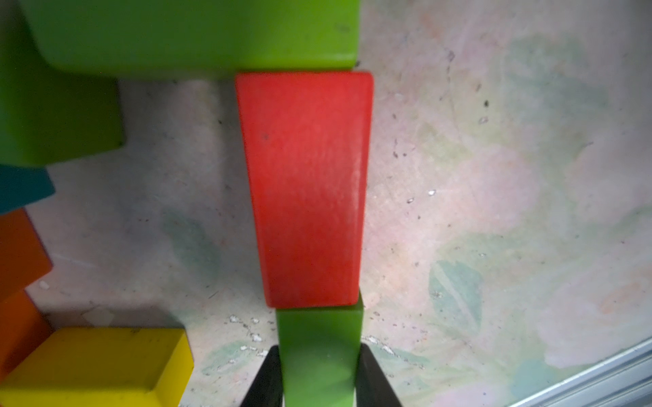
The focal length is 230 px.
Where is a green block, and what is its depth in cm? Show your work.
Pixel: (318, 332)
Opposite edges: (280, 358), (359, 351)
Apparent span = √((359 − 280)² + (358 − 351)²) = 79 px
Physical span ≈ 2.7 cm
Distance from the camera = focal length × physical span ÷ apparent span = 230 × 2.7 ÷ 79 = 7.9 cm
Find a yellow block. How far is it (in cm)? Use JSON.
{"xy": [91, 366], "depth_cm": 9.2}
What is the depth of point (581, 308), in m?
0.117
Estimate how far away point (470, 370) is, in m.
0.135
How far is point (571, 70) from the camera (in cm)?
7.1
